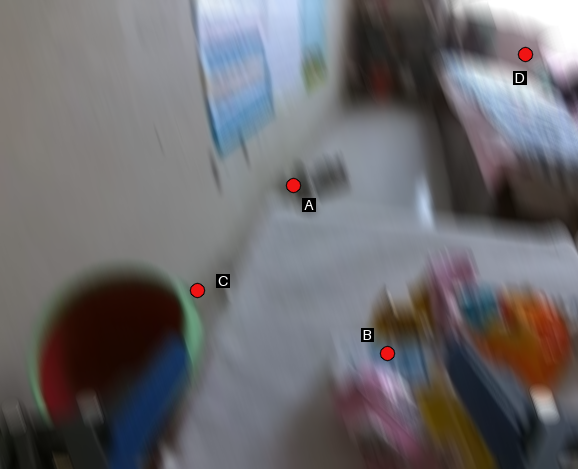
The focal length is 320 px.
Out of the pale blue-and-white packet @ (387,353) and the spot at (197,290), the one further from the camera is the spot at (197,290).
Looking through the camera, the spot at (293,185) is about 136.0 centimeters away.
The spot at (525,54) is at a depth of 187.8 centimeters.
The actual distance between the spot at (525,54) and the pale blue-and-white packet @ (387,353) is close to 310.6 centimeters.
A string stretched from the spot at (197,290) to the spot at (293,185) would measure 68.8 centimeters.
